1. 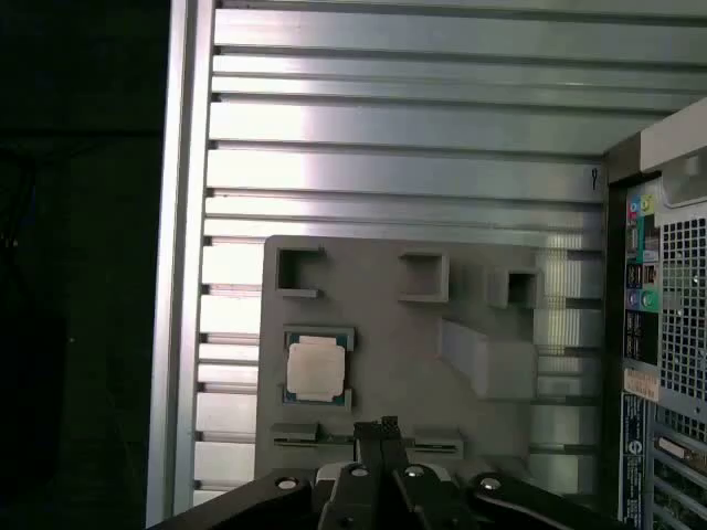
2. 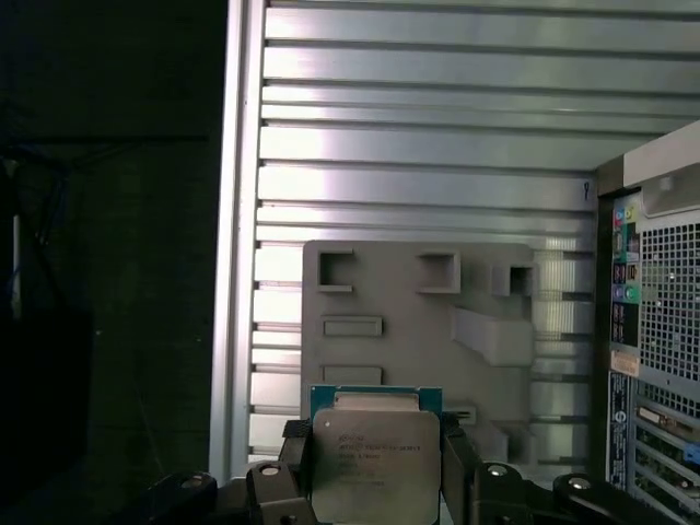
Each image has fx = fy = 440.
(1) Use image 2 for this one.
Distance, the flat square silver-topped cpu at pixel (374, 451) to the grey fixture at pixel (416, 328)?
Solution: Approximately 27.3 centimetres
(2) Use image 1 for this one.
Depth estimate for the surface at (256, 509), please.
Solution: Approximately 9.7 centimetres
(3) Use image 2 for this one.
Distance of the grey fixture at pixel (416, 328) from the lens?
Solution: Approximately 41.1 centimetres
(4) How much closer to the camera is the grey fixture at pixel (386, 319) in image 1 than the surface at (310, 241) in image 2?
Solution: 6.8 centimetres
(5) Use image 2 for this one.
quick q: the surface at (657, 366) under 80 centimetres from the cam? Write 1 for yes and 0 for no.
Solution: 1
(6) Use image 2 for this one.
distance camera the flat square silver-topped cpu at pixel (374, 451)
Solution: Approximately 14.4 centimetres
